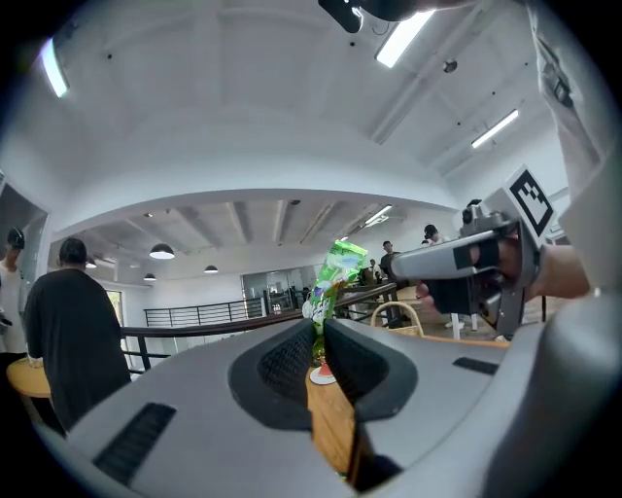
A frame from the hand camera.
(1) Which is closer to the camera if you compare the spot at pixel (361, 197) and the spot at pixel (242, 221)?
Solution: The spot at pixel (361, 197).
(2) How far does the camera sit from the spot at pixel (250, 129)?
Solution: 1.51m.
(3) Depth ordering question: the spot at pixel (295, 188) in front of the spot at pixel (412, 195) relative to the camera?
Solution: Yes.
(4) Has the spot at pixel (194, 328) got more than 0.55m of space between it and the camera?
Solution: Yes.
